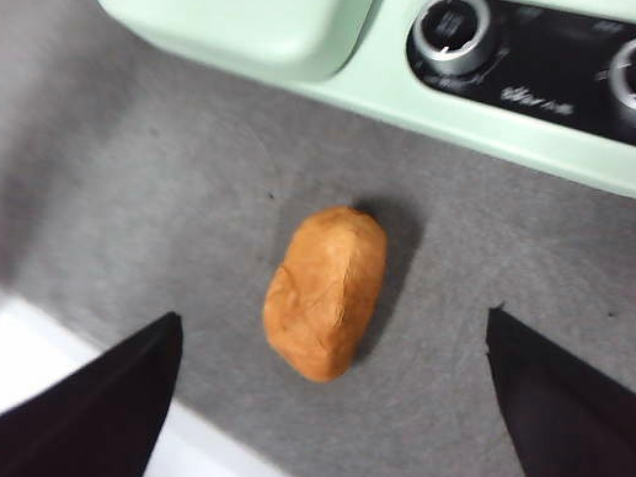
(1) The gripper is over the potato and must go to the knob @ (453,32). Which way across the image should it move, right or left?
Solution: right
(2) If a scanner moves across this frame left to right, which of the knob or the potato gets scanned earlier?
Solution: the potato
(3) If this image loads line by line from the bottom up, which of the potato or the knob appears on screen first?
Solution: the potato
